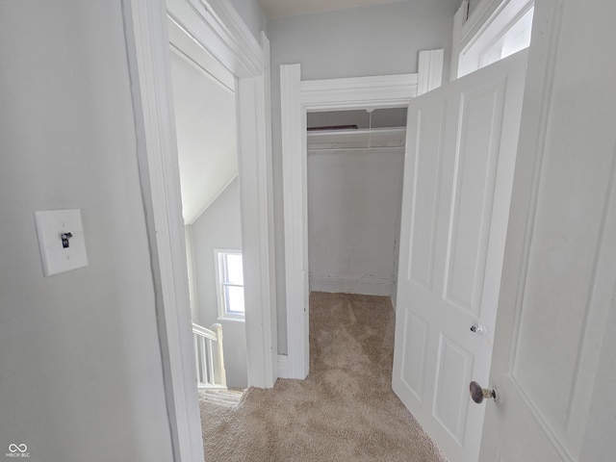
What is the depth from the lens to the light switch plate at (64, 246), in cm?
49.5
